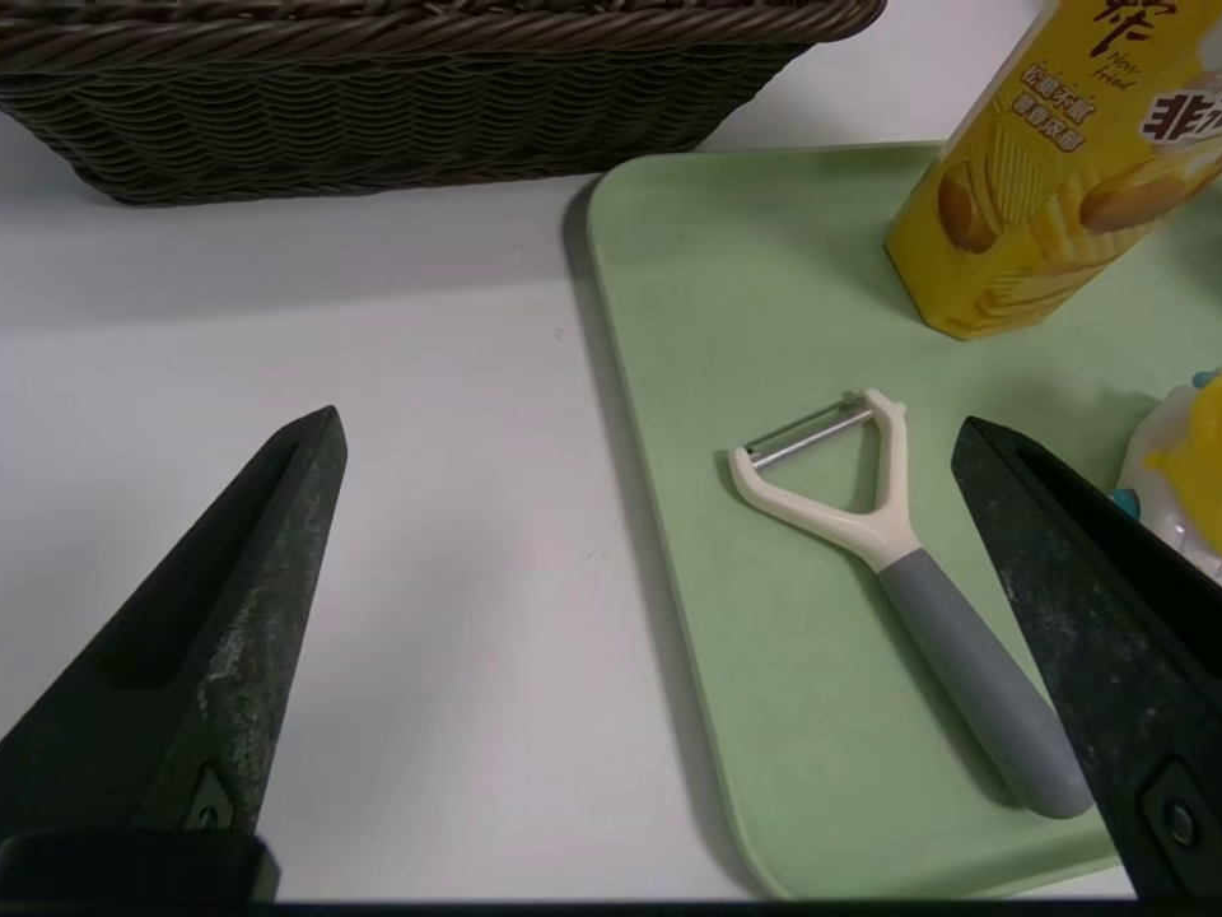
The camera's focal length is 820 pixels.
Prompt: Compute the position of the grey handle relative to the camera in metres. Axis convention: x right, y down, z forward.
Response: (0.126, 0.077, 0.236)

